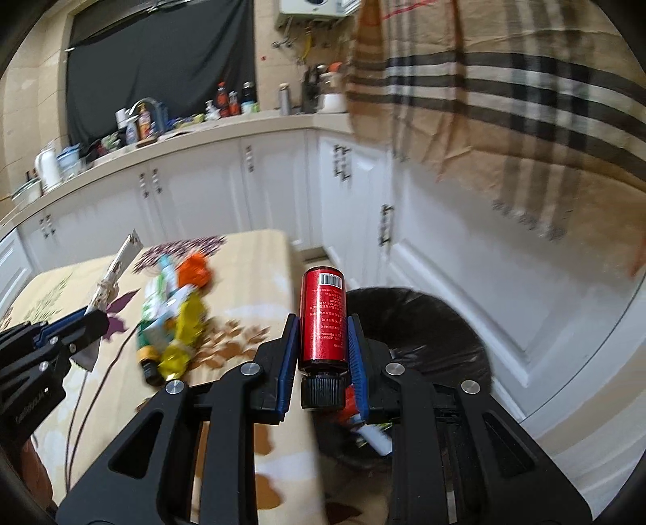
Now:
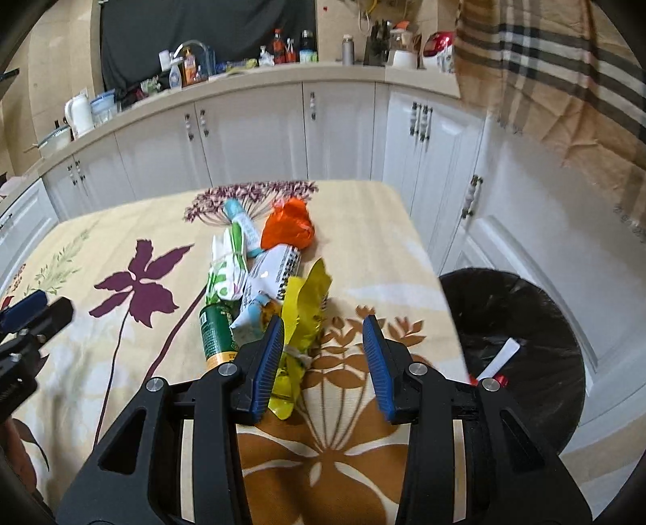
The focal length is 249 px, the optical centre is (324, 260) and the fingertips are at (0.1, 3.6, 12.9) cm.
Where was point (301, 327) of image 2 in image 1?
[186, 331]
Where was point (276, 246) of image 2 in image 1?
[185, 285]
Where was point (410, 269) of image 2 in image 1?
[270, 293]
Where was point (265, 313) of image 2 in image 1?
[167, 323]
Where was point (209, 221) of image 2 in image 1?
[150, 272]
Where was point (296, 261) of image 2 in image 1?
[194, 294]
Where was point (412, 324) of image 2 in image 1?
[261, 330]
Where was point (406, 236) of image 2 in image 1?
[275, 270]
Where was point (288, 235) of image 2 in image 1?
[190, 278]
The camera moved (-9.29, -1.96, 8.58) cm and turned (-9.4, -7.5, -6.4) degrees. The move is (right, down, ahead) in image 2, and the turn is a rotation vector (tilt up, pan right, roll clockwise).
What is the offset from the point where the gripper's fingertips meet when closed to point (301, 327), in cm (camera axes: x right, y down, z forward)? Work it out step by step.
Same point in image 1: (186, 331)
Lens distortion: too large to triangulate
Depth by eye ≈ 13.4 cm
Right of the camera = (x - centre x) × depth / focal length = (301 - 324) × 13.4 / 249 = -1.2 cm
Down from the camera = (y - centre y) × depth / focal length = (327 - 260) × 13.4 / 249 = 3.6 cm
From the fingertips = (right, down, depth) - fingertips = (-1.2, 3.6, 13.4) - (0.1, 3.6, 12.9) = (-1.3, 0.0, 0.5) cm
Between the fingers? yes
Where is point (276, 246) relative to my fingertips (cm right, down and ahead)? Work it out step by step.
Same point in image 1: (185, 285)
Lens distortion: too large to triangulate
Depth by eye ≈ 19.2 cm
Right of the camera = (x - centre x) × depth / focal length = (276 - 324) × 19.2 / 249 = -3.7 cm
Down from the camera = (y - centre y) × depth / focal length = (246 - 260) × 19.2 / 249 = -1.1 cm
From the fingertips = (right, down, depth) - fingertips = (-3.7, -1.1, 19.2) - (0.1, 3.6, 12.9) = (-3.8, -4.7, 6.3) cm
Between the fingers? no
